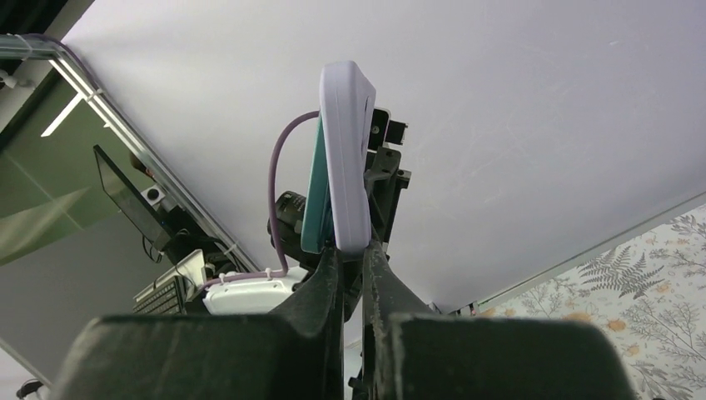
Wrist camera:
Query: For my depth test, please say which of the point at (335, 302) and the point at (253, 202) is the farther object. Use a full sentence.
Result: In this photo, of the point at (335, 302) and the point at (253, 202), the more distant one is the point at (253, 202).
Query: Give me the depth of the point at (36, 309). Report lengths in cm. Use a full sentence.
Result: Along the camera's viewing axis, the point at (36, 309) is 183.3 centimeters out.
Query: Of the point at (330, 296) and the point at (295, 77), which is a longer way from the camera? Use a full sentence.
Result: Of the point at (330, 296) and the point at (295, 77), the one sitting further away is the point at (295, 77).
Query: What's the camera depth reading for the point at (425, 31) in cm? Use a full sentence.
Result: From where the picture was taken, the point at (425, 31) is about 62.2 centimeters away.
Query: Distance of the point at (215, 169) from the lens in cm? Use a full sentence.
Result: The point at (215, 169) has a depth from the camera of 78.2 centimeters.
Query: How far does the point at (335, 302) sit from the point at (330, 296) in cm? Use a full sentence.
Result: The distance from the point at (330, 296) to the point at (335, 302) is 0.5 centimeters.
